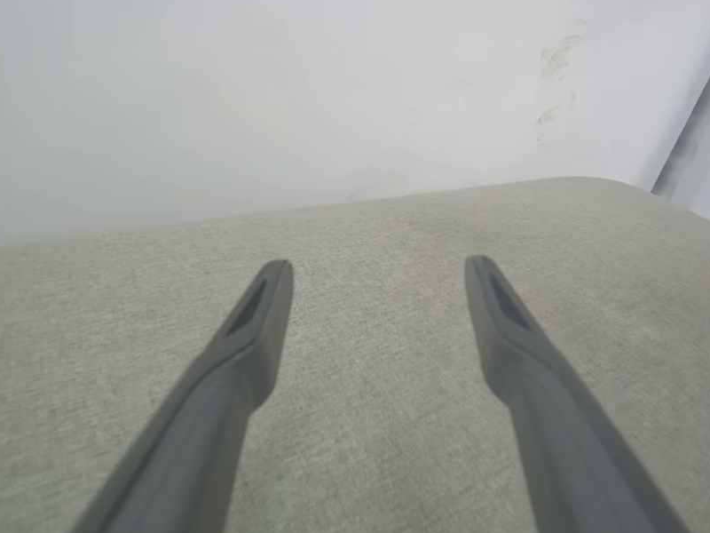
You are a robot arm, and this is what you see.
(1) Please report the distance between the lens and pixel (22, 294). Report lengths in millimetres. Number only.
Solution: 234
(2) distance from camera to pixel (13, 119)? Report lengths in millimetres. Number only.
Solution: 375
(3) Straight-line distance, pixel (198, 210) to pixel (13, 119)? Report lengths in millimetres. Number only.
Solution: 175
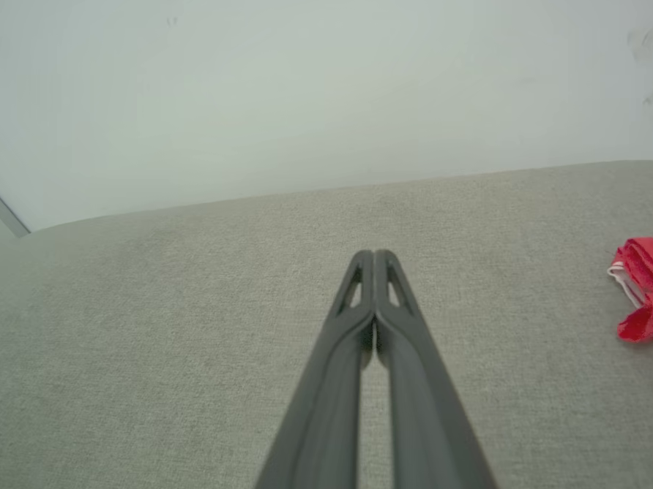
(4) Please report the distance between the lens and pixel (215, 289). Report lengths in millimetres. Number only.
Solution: 367
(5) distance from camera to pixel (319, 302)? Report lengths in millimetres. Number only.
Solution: 314
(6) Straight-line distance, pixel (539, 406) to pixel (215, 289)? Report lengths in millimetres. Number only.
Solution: 294
